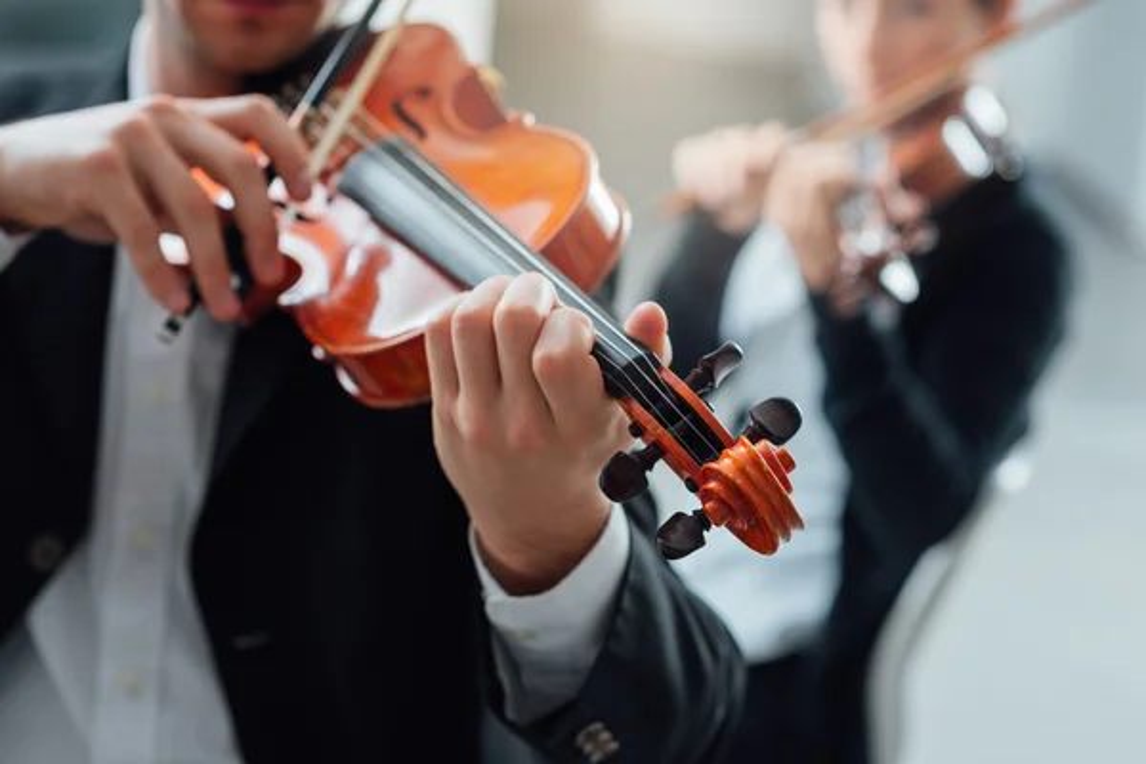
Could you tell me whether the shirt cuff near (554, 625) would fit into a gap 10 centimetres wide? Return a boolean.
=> true
